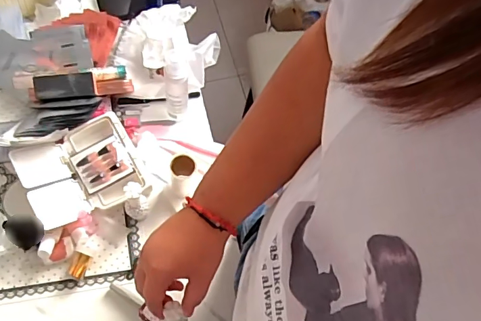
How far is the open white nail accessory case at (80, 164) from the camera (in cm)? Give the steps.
Edges: (26, 193), (135, 150)
True span ~ 17.5 cm
Apparent span = sqrt((135 - 26)**2 + (193 - 150)**2) = 117 px
Focal length ~ 430 px
Depth = focal length * true span / apparent span = 430 * 17.5 / 117 = 64.3 cm
